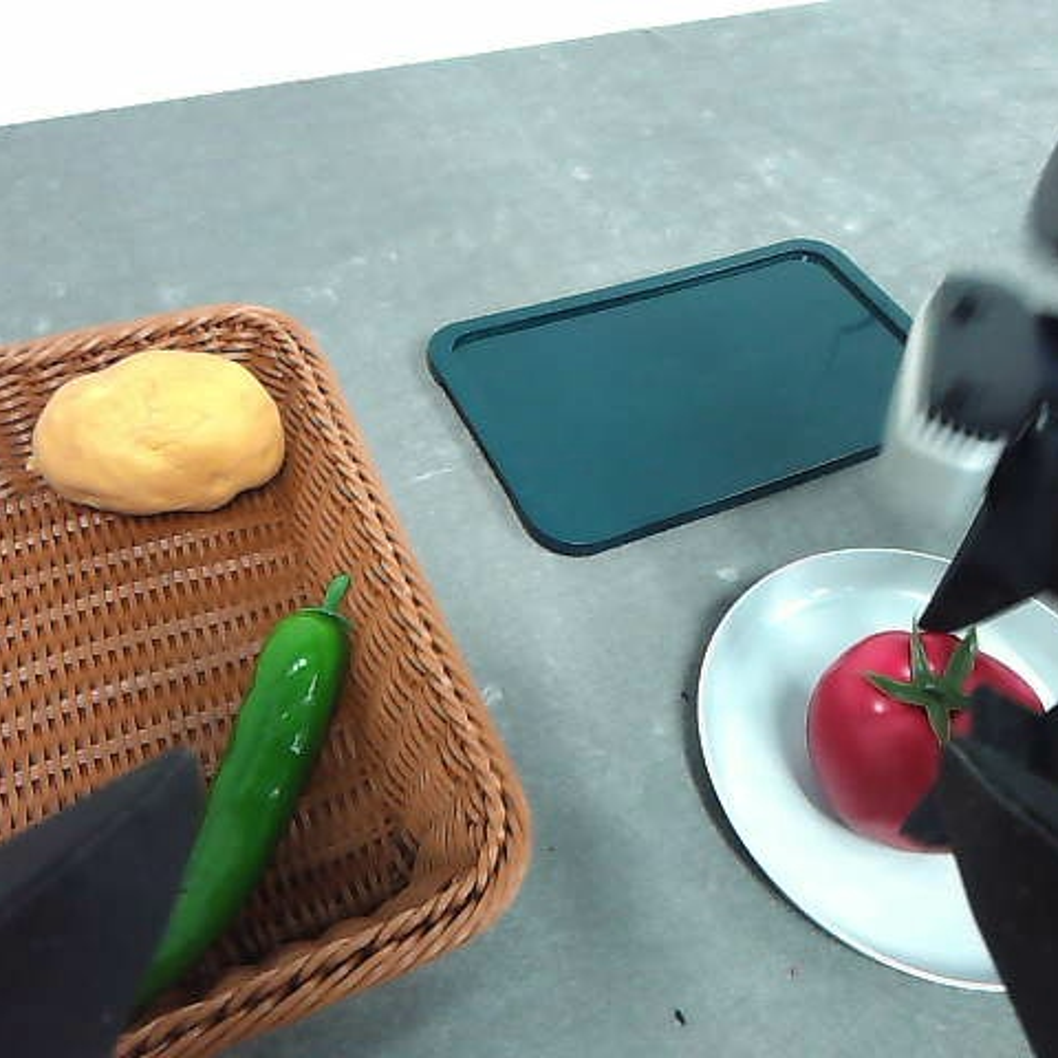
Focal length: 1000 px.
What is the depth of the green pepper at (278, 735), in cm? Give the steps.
True span ≈ 14.1 cm
Opposite edges: (195, 965), (336, 577)
Span in pixels = √((336 - 195)² + (965 - 577)²) = 413 px
Depth = focal length × true span / span in pixels = 1000 × 14.1 / 413 = 34.1 cm
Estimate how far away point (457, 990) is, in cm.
33.6
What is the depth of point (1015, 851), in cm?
10.3
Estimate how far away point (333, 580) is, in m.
0.388
